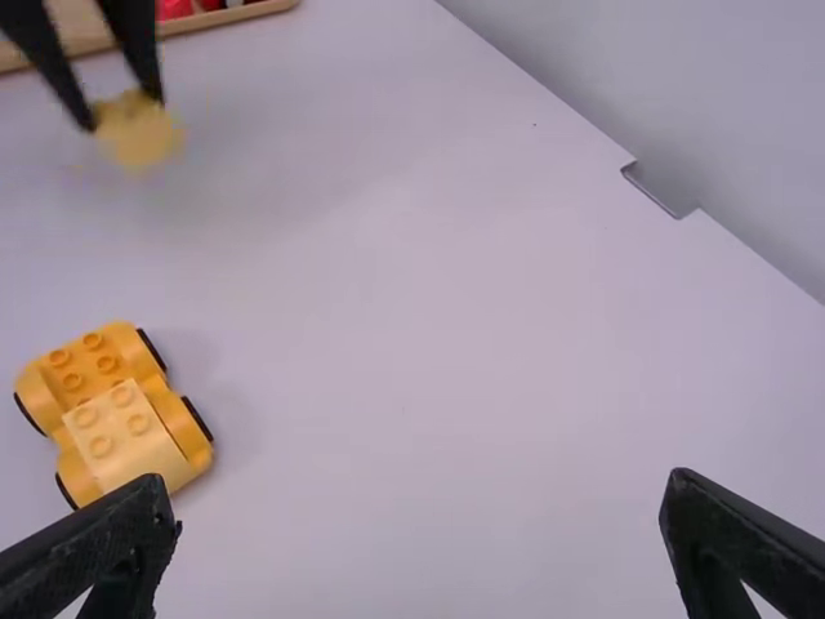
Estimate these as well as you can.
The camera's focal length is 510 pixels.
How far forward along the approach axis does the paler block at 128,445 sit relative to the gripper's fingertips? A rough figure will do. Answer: Roughly 93 mm
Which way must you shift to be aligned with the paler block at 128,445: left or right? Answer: Left
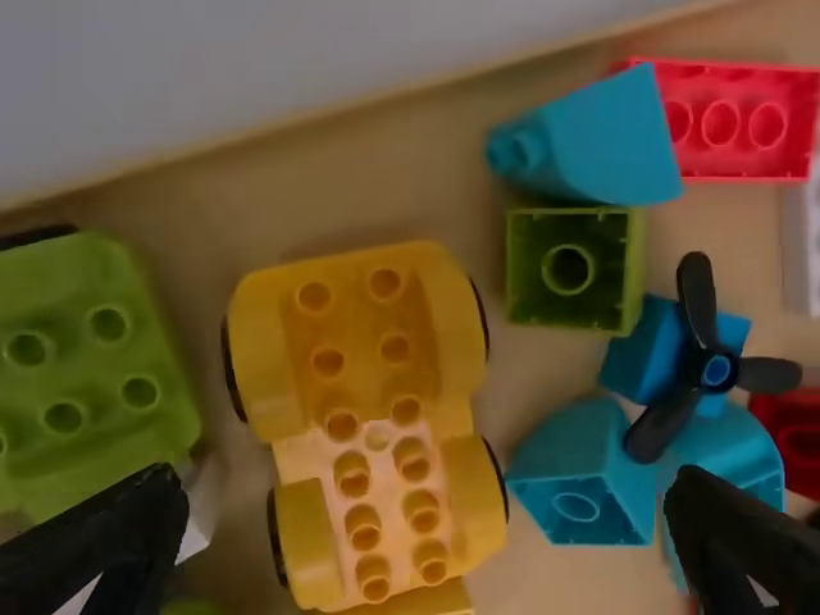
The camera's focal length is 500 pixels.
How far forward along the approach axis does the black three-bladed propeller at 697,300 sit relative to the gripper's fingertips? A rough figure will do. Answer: Roughly 56 mm
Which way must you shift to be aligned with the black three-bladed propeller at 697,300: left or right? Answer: Right
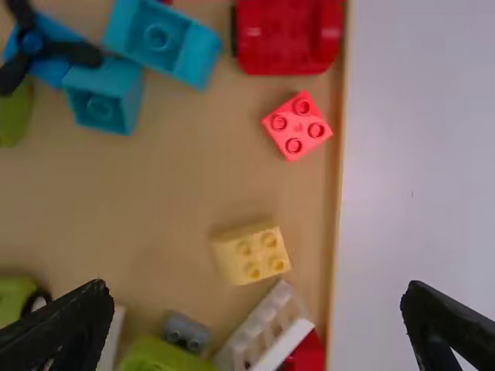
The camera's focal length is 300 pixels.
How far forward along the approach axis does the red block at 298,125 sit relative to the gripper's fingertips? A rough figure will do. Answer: Roughly 109 mm
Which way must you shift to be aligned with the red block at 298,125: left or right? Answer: Right
